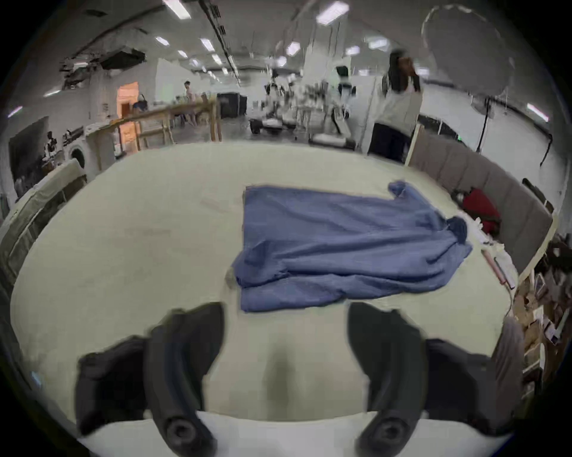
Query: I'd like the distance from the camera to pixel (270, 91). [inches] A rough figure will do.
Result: 104 in
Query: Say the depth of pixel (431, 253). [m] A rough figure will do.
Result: 0.25 m
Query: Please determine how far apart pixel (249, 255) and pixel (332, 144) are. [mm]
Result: 2447 mm
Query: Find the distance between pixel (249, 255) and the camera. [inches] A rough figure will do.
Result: 8 in
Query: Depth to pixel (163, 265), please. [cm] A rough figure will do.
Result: 20 cm
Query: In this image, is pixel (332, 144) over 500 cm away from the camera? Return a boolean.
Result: False
